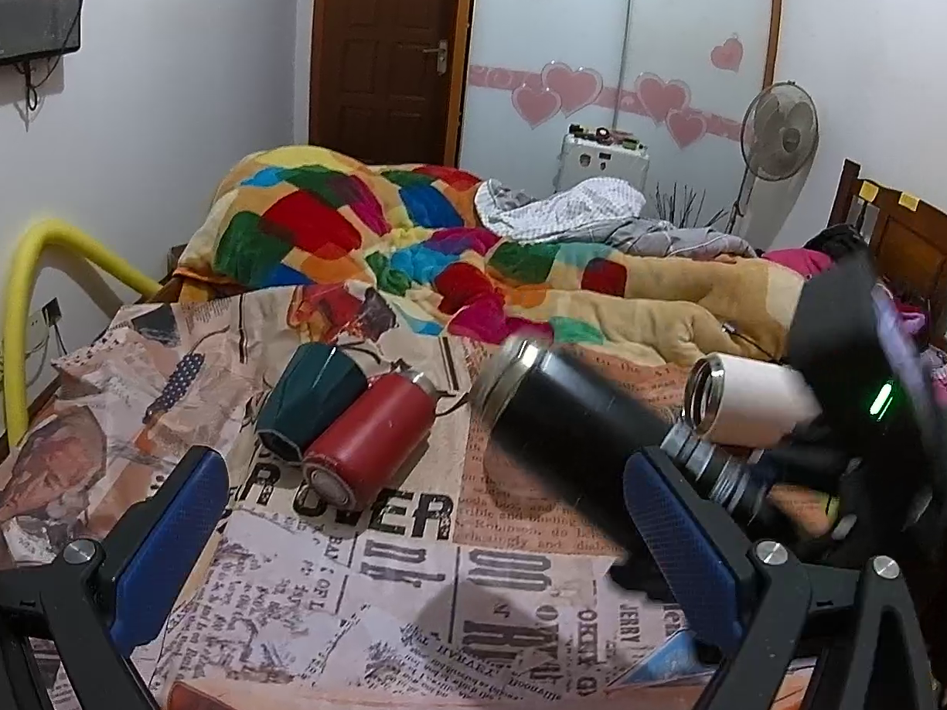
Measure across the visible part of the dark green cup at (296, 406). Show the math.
Real span: about 9.9 cm
Edges: (263, 444), (345, 353)
Span in pixels = sqrt((345 - 263)^2 + (444 - 353)^2) = 122 px
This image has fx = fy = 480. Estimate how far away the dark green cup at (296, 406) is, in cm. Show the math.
Distance from the camera = focal length * real span / span in pixels = 480 * 9.9 / 122 = 39.0 cm
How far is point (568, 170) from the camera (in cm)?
179.6
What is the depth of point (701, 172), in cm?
197.2
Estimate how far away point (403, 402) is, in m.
0.367
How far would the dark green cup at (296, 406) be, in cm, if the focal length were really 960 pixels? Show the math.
Distance from the camera = focal length * real span / span in pixels = 960 * 9.9 / 122 = 77.9 cm
